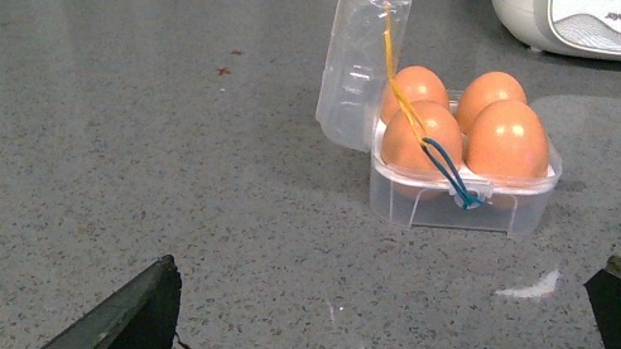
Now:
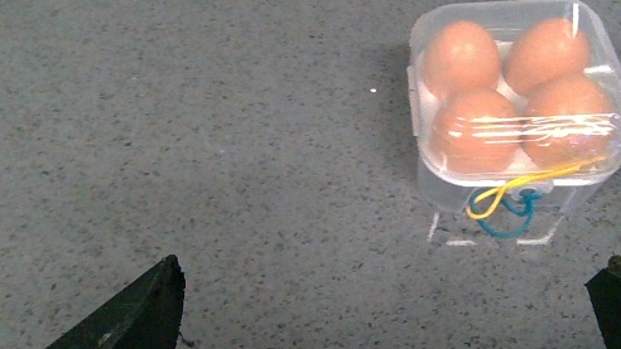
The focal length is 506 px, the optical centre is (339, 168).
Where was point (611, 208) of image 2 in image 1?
[558, 239]
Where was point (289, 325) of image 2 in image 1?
[220, 300]
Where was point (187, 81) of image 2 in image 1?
[171, 121]
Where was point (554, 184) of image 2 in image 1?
[495, 190]
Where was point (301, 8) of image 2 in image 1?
[285, 87]
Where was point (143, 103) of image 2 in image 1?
[126, 131]
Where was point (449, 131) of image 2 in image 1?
[399, 139]
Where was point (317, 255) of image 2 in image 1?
[261, 248]
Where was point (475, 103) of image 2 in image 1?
[421, 111]
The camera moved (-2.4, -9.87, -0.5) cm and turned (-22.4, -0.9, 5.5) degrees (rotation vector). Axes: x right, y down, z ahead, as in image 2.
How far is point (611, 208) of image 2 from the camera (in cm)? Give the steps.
In image 1: (558, 239)
Lens distortion: small
Without the rotation = (558, 239) rotated by (22.4, 0.9, -5.5) degrees = (571, 15)
Shift in y = 15 - 208 = -193 px
Pixels from centre = 15 - 168 = -153 px
Depth = (focal length * move down - pixels from centre * move ahead) / shift = (506 * (-9.87) - (-153) * (-0.5)) / (-193) = (-4994.22 - 76.5) / (-193) = -5070.72 / (-193) = 26.3 cm
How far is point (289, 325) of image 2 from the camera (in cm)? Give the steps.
In image 1: (220, 300)
Lens distortion: small
Without the rotation = (220, 300) rotated by (22.4, 0.9, -5.5) degrees = (235, 109)
Shift in y = 109 - 325 = -216 px
Pixels from centre = 109 - 168 = -59 px
Depth = (focal length * move down - pixels from centre * move ahead) / shift = (506 * (-9.87) - (-59) * (-0.5)) / (-216) = (-4994.22 - 29.5) / (-216) = -5023.72 / (-216) = 23.3 cm
